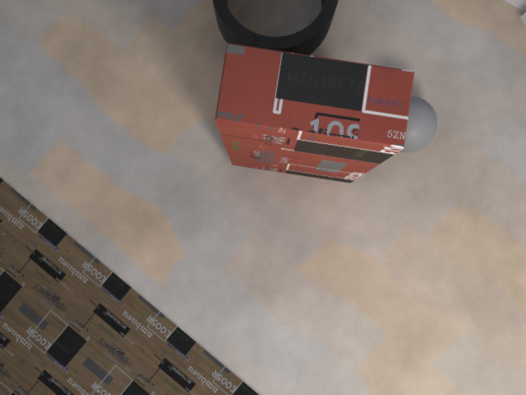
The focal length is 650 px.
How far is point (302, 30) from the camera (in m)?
0.465
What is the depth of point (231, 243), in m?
0.503
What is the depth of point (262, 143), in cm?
37.0
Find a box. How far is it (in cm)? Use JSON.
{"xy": [311, 113], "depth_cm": 31.6}
